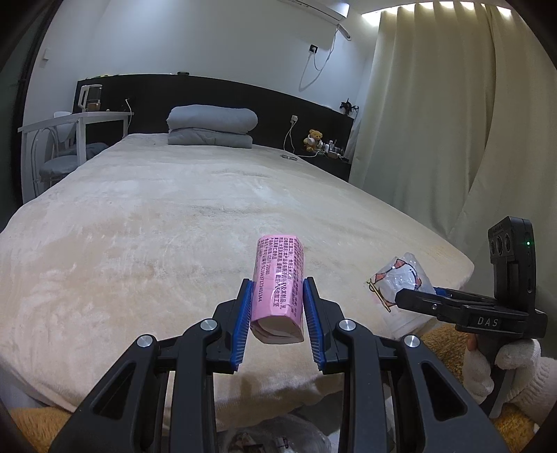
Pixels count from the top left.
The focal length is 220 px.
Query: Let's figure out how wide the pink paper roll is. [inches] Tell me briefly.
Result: 1.0 in wide.
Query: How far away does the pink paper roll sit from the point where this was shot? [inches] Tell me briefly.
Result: 3.9 in.
